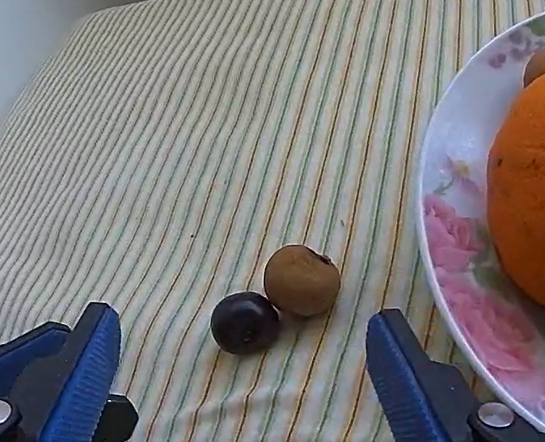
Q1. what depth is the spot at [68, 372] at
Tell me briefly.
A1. The spot at [68, 372] lies at roughly 8.6 centimetres from the camera.

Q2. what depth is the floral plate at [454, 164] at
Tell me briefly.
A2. The floral plate at [454, 164] lies at roughly 16.2 centimetres from the camera.

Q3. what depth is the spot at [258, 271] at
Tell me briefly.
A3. The spot at [258, 271] lies at roughly 20.4 centimetres from the camera.

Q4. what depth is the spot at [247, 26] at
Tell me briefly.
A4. The spot at [247, 26] lies at roughly 30.4 centimetres from the camera.

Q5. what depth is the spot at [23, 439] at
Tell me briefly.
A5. The spot at [23, 439] lies at roughly 6.9 centimetres from the camera.

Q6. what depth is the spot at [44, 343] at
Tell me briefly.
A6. The spot at [44, 343] lies at roughly 15.7 centimetres from the camera.

